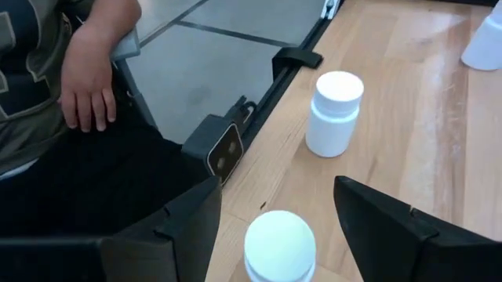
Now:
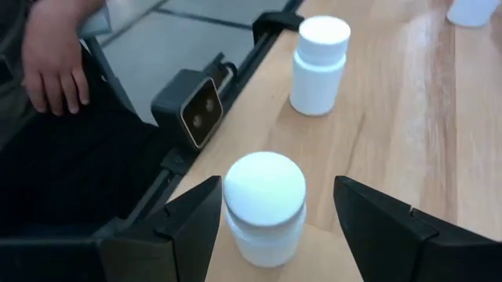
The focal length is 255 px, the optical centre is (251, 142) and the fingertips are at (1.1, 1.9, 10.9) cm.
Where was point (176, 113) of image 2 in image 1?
[203, 158]
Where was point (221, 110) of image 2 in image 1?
[242, 150]
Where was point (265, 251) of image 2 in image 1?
out of view
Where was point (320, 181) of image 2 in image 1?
[331, 223]
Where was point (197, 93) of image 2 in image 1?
[221, 139]
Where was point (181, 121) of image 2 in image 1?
[207, 164]
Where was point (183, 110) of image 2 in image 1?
[209, 155]
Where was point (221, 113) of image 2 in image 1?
[242, 153]
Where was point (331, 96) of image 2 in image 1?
[344, 141]
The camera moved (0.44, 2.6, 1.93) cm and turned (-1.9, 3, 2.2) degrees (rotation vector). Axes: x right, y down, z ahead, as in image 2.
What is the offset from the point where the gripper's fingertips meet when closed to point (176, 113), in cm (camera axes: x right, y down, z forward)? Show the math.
Match in image 1: (203, 158)
Lens distortion: small
With the camera's turn undone = (203, 158) rotated by (1.9, -3, -2.2) degrees = (190, 152)
Disparity in y = 152 - 113 = 39 px
Pixels from centre = 152 - 142 = 10 px
Depth = (focal length * move down - pixels from centre * move ahead) / disparity = (255 * 2.6 - 10 * 1.93) / 39 = (663 - 19.3) / 39 = 643.7 / 39 = 16.5 cm
Right of the camera = (x - centre x) * depth / focal length = (176 - 251) * 16.5 / 255 = -4.9 cm
Down from the camera = (y - centre y) * depth / focal length = (113 - 142) * 16.5 / 255 = -1.9 cm
From the fingertips = (right, down, depth) - fingertips = (-4.9, -1.9, 16.5) - (1.1, 1.9, 10.9) = (-6.0, -3.8, 5.6) cm
Between the fingers? no
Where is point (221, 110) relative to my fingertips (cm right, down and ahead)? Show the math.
Match in image 1: (242, 150)
Lens distortion: small
With the camera's turn undone = (242, 150) rotated by (1.9, -3, -2.2) degrees = (229, 142)
Disparity in y = 142 - 110 = 32 px
Pixels from centre = 142 - 142 = 0 px
Depth = (focal length * move down - pixels from centre * move ahead) / disparity = (255 * 2.6 - 0 * 1.93) / 32 = (663 - 0) / 32 = 663 / 32 = 20.7 cm
Right of the camera = (x - centre x) * depth / focal length = (221 - 251) * 20.7 / 255 = -2.4 cm
Down from the camera = (y - centre y) * depth / focal length = (110 - 142) * 20.7 / 255 = -2.6 cm
From the fingertips = (right, down, depth) - fingertips = (-2.4, -2.6, 20.7) - (1.1, 1.9, 10.9) = (-3.5, -4.5, 9.8) cm
Between the fingers? no
